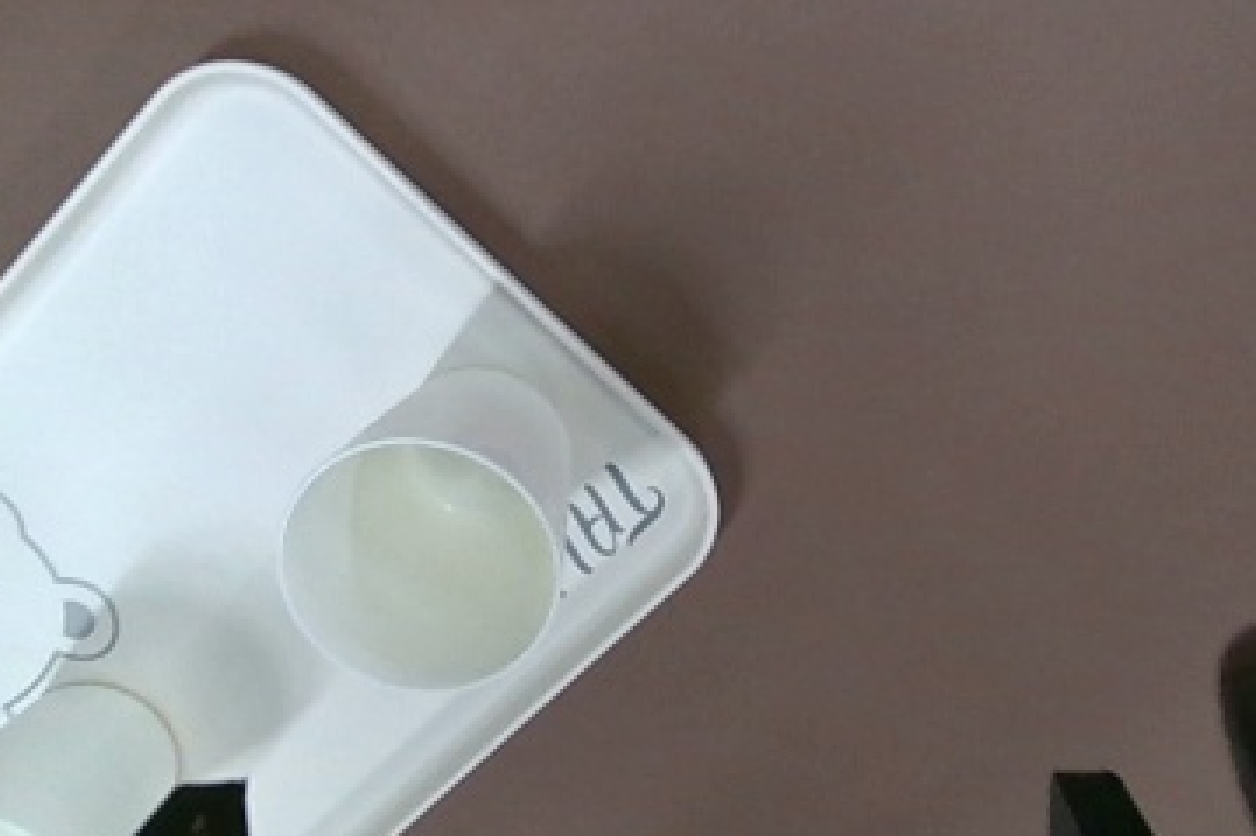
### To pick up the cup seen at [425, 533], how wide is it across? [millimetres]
91

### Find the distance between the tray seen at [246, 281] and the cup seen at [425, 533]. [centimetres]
9.8

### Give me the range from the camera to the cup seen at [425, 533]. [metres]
0.410

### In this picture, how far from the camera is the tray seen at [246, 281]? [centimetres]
42.5

